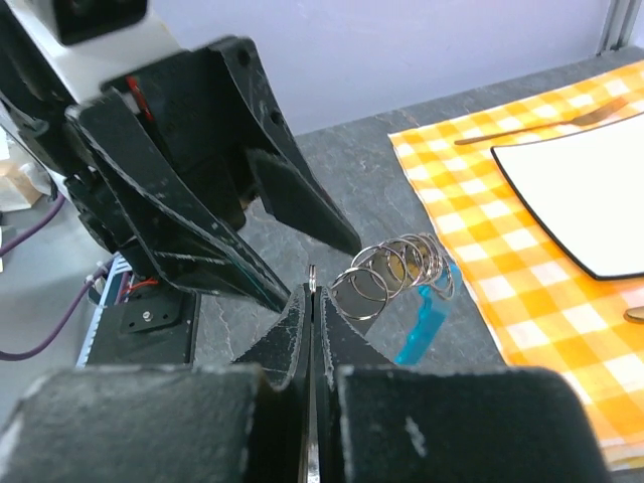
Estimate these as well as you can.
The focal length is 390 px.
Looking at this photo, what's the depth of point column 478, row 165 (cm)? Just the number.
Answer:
49.7
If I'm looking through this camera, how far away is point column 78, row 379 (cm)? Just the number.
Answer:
3.4
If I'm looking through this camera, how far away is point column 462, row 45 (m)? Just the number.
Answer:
0.663
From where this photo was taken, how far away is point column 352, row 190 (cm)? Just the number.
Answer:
52.6
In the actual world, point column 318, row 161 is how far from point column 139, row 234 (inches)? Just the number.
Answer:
16.9
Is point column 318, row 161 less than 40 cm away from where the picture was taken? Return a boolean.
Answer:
false
